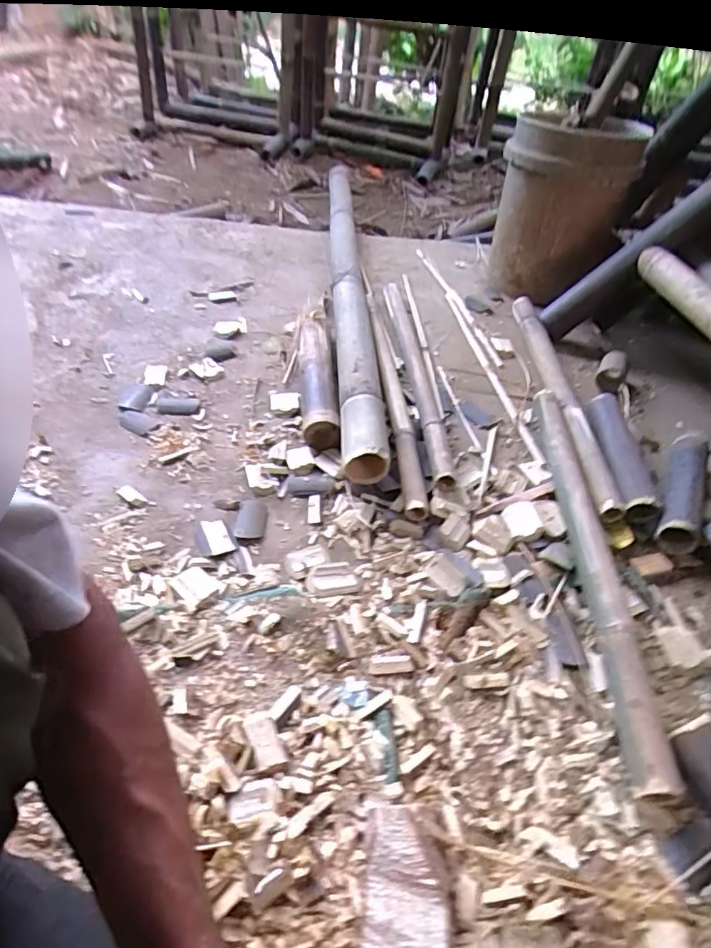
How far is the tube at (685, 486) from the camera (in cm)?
86.5
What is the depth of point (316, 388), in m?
0.952
